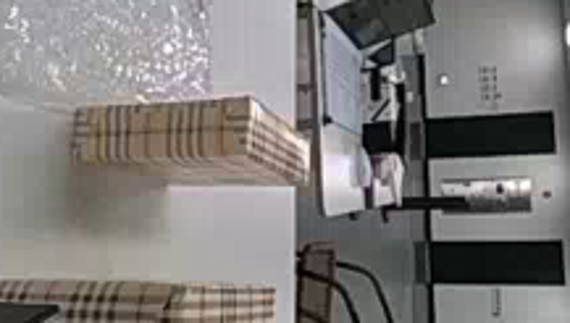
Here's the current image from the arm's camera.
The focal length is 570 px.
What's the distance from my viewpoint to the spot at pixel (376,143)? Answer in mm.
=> That's 1601 mm.
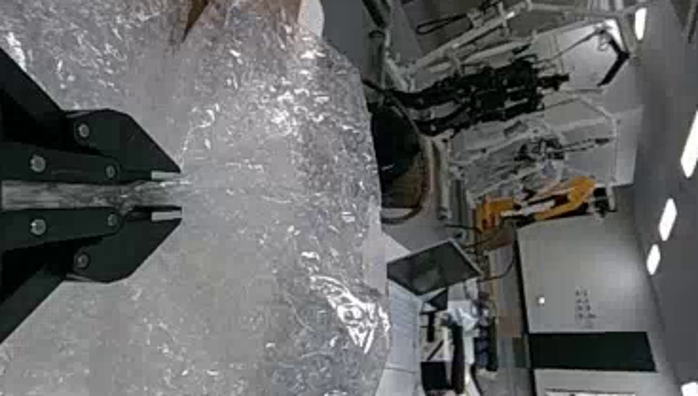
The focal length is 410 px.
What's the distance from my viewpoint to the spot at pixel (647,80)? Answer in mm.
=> That's 5869 mm.
